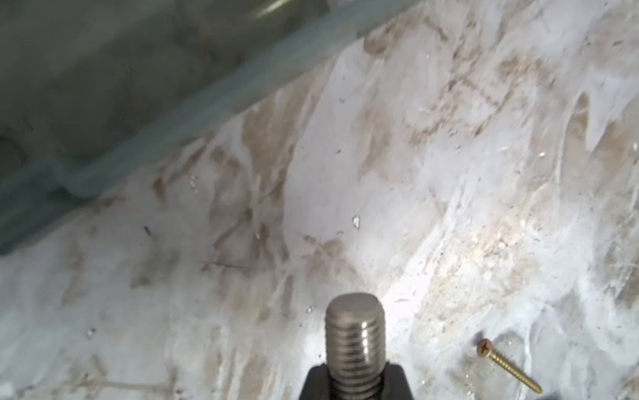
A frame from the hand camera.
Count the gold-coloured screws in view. One
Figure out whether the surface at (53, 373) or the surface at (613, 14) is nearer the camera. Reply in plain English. Looking at the surface at (613, 14) and the surface at (53, 373), the camera sits closer to the surface at (613, 14).
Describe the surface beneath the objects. A white and brown marbled surface
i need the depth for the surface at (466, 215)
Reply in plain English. The range from the camera to the surface at (466, 215) is 134 mm.
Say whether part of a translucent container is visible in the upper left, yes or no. Yes
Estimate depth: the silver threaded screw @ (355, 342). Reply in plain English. Measured from the camera, the silver threaded screw @ (355, 342) is 88 mm away.
